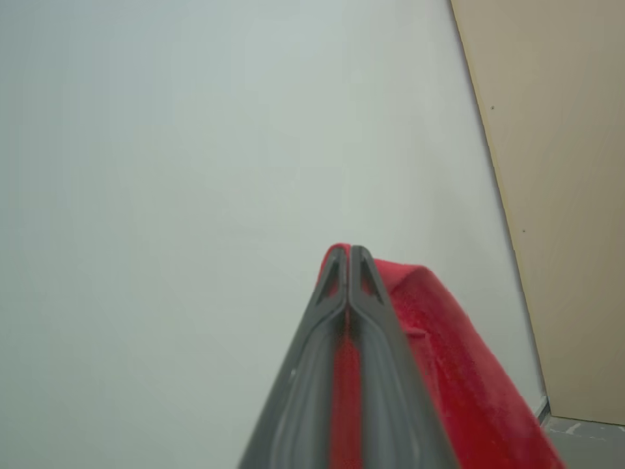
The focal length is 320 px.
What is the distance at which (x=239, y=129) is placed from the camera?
464mm

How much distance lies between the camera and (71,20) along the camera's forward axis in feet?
1.204

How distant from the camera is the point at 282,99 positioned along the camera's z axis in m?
0.512

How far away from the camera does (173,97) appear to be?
1.377 feet

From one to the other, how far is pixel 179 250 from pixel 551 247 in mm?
879

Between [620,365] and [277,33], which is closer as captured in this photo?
[277,33]

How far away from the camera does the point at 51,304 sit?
317mm

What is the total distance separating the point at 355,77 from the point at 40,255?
0.557 meters

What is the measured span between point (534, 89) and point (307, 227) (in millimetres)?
714

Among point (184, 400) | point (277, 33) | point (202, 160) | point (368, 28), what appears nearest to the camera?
point (184, 400)

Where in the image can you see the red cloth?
(446,365)

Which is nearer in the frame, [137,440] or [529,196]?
[137,440]

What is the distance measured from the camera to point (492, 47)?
80.6cm

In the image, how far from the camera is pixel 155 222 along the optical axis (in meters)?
0.385

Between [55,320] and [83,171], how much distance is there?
0.155 meters

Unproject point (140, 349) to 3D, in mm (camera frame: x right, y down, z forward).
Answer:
(-187, 126, 354)

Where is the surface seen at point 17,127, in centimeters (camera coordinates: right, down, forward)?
(-28.9, -10.5, 32.6)

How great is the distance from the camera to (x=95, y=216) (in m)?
0.353
